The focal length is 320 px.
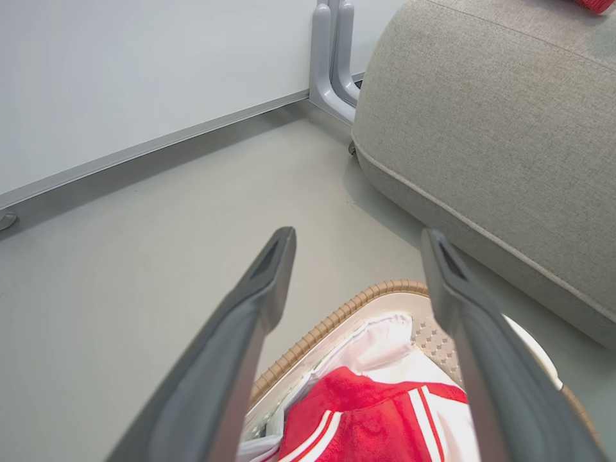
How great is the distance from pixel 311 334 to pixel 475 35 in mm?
321

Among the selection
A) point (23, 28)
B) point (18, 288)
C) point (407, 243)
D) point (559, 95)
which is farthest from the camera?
point (407, 243)

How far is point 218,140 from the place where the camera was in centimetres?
57.5

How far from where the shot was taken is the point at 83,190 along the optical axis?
0.47 m

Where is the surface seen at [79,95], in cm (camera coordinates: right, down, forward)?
(-26.0, -15.5, 37.8)

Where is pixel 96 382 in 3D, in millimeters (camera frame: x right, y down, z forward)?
(-198, 143, 317)

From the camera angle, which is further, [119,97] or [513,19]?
[119,97]

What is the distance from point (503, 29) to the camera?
274mm

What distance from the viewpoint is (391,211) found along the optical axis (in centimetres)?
51.0

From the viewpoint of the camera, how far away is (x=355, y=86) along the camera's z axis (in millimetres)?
627

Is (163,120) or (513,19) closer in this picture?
(513,19)

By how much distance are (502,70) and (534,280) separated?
237 millimetres

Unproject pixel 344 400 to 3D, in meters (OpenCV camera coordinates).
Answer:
(0.027, 0.121, 0.224)

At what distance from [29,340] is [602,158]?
1.874 ft

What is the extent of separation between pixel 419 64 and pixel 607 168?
0.21 m

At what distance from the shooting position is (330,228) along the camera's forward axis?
472 millimetres

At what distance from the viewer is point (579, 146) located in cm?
25.0

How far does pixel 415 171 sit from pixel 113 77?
15.04 inches

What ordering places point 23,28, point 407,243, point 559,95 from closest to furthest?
point 559,95, point 23,28, point 407,243

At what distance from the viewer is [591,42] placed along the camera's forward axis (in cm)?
24.2

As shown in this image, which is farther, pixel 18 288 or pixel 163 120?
pixel 163 120

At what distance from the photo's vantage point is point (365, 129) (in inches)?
16.73

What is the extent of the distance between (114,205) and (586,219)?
0.56 m
